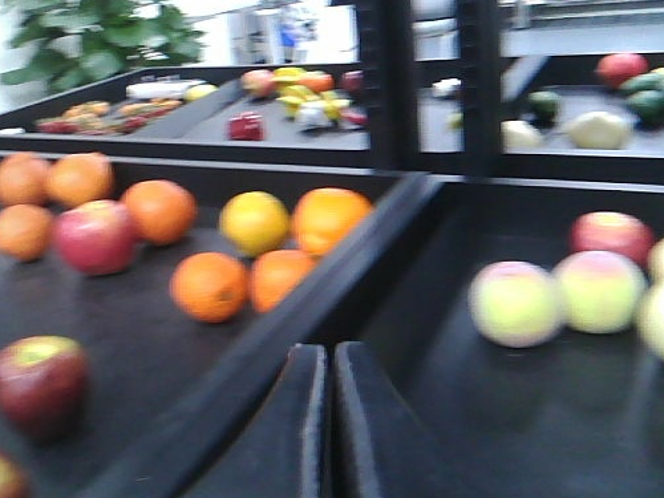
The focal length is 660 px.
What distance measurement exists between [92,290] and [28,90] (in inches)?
98.80

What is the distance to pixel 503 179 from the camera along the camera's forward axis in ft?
2.657

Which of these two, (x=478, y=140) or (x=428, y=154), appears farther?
(x=428, y=154)

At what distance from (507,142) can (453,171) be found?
0.089m

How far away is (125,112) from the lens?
1690 millimetres

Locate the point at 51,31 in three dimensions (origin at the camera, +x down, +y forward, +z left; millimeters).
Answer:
(-935, 2795, 1203)

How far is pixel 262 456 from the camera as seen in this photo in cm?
8.0

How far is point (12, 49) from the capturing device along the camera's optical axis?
9.383ft

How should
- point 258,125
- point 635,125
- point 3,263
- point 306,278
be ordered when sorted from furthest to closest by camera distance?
point 258,125
point 635,125
point 3,263
point 306,278

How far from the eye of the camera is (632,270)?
1.989 feet

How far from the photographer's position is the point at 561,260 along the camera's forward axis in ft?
2.467

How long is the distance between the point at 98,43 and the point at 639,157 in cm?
235.0

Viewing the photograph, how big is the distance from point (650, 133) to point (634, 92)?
18.7 cm

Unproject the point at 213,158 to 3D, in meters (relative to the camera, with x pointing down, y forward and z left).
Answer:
(-0.155, 1.122, 0.205)

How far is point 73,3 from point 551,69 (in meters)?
2.056

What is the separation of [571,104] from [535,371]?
2.972 feet

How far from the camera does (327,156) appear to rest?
1.023 metres

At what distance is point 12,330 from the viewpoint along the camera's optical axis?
72.9 cm

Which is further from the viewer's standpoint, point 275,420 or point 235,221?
point 235,221

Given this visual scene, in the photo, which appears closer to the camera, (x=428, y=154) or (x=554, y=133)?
(x=428, y=154)

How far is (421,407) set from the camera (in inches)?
21.52

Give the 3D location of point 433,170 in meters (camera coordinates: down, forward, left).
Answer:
(-0.113, 0.944, -0.146)

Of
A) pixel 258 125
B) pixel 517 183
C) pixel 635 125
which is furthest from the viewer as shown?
pixel 258 125
